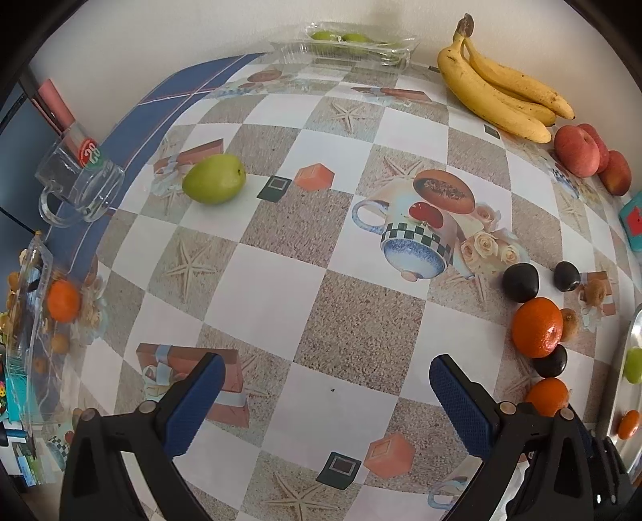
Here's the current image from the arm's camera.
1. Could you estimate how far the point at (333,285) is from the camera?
15.3 cm
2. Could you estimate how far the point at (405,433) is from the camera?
12.2 cm
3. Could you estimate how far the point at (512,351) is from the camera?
13.0 cm
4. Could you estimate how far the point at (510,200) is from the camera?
16.2 cm
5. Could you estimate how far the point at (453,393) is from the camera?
8.3 cm
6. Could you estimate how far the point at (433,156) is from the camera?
17.9 cm
